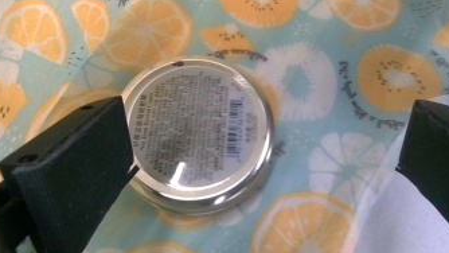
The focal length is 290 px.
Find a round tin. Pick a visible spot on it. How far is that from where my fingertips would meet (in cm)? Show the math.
Where the fingertips would meet: at (258, 124), depth ≈ 10.8 cm
Round tin: at (199, 133), depth ≈ 12.1 cm
Forward = object depth - fingertip depth = 12.1 - 10.8 = 1.3 cm
Right of the fingertips ≈ -2.4 cm
Down from the fingertips ≈ 0.3 cm
Total distance = √(forward² + right² + down²) = √(1.3² + (-2.4)² + 0.3²) = 2.7 cm
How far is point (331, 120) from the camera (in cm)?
15.3
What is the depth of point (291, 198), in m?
0.139
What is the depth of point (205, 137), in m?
0.121
